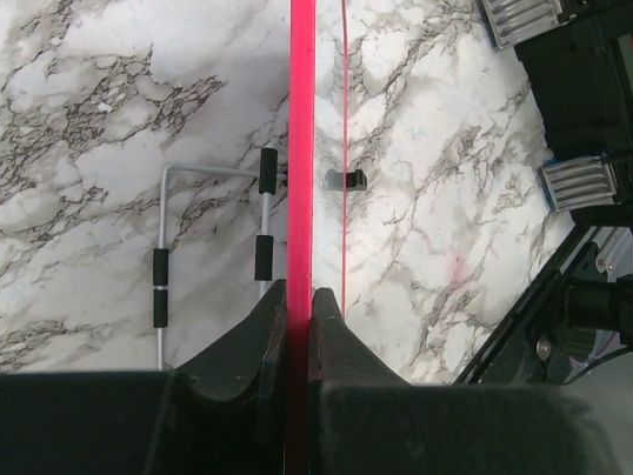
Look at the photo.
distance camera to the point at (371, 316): 0.433 meters
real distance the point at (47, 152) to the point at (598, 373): 0.727 meters
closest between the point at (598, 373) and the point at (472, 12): the point at (472, 12)
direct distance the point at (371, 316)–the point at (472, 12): 0.361 meters
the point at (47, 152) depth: 0.289 meters
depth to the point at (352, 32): 0.422 meters
